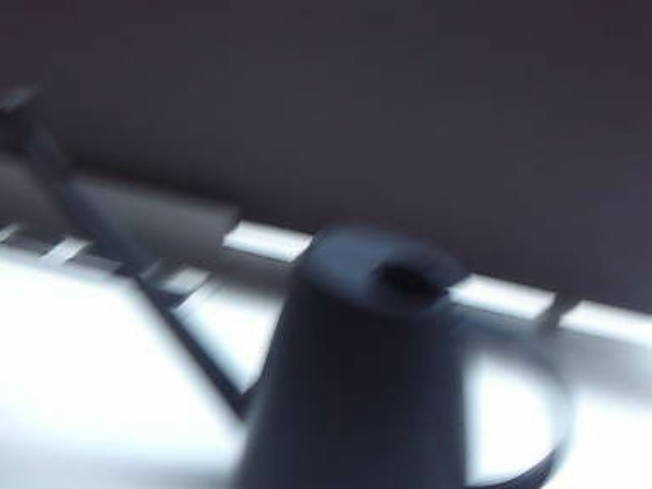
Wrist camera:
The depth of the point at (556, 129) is 65.4 centimetres.
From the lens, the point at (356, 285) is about 38.7 centimetres away.
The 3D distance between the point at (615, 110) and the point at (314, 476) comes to 40.0 centimetres.
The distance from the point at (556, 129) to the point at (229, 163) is 31.4 centimetres.
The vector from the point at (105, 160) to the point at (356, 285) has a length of 51.6 centimetres.
